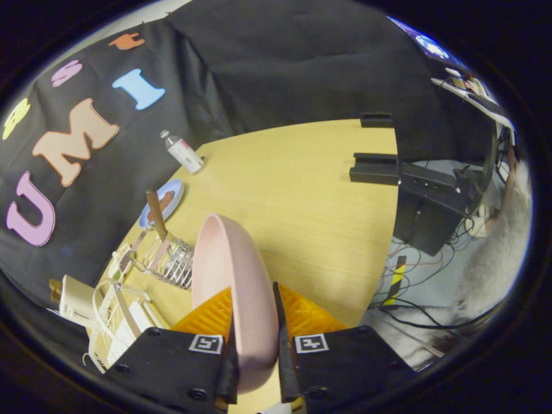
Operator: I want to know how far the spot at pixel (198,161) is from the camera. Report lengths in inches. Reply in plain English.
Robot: Around 22.7 inches.
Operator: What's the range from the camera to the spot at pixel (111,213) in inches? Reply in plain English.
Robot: Close to 23.8 inches.
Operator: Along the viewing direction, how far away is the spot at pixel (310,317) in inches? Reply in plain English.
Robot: 3.3 inches, roughly.
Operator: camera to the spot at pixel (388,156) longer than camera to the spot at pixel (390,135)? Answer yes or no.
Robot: no
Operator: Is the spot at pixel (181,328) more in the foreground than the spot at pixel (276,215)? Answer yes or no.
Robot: yes
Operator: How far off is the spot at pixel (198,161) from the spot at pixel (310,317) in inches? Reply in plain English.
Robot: They're about 24.2 inches apart.
